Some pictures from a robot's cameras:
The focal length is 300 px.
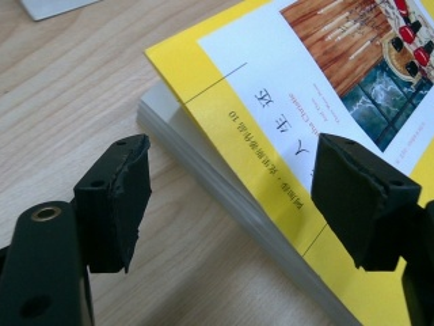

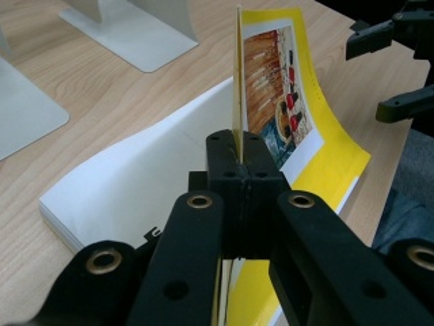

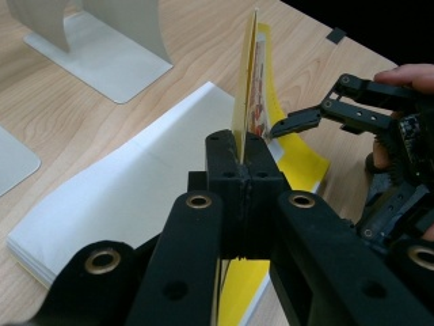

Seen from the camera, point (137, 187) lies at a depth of 0.239 meters.
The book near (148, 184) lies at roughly 0.242 meters from the camera.
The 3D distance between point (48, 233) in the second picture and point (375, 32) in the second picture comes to 0.300 meters.
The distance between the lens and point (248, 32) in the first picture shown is 0.120 meters.
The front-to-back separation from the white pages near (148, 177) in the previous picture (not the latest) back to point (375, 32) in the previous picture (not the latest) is 0.039 meters.
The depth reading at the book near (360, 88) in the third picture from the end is 0.141 meters.
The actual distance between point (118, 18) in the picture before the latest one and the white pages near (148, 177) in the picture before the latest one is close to 0.217 meters.
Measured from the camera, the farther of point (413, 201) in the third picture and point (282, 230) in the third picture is point (413, 201) in the third picture.
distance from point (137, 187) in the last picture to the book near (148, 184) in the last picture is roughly 0.009 meters
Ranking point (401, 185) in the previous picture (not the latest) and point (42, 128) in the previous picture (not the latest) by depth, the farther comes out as point (401, 185) in the previous picture (not the latest).
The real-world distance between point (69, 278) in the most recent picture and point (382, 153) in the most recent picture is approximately 0.231 meters.
